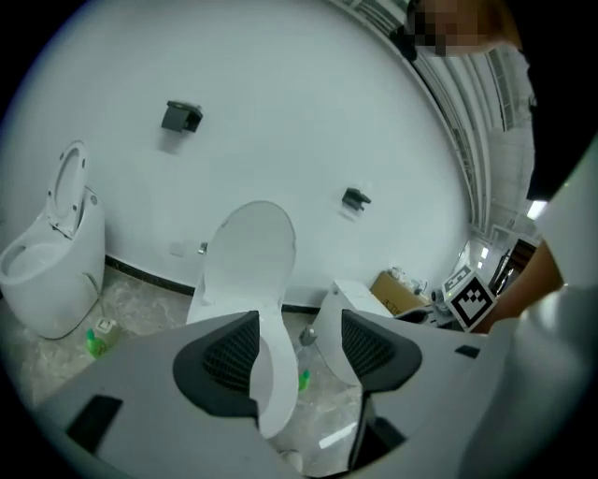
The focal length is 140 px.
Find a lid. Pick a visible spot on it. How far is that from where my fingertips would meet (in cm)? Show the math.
Where the fingertips would meet: pixel (311, 306), depth ~ 11.0 cm
Lid: pixel (249, 256), depth ~ 54.1 cm
Forward = object depth - fingertip depth = 54.1 - 11.0 = 43.1 cm
Right of the fingertips ~ -21.2 cm
Down from the fingertips ~ 0.7 cm
Straight-line distance = sqrt(forward**2 + right**2 + down**2) = sqrt(43.1**2 + (-21.2)**2 + 0.7**2) = 48.0 cm
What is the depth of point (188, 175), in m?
0.595
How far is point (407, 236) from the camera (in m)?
1.341
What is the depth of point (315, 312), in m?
1.273
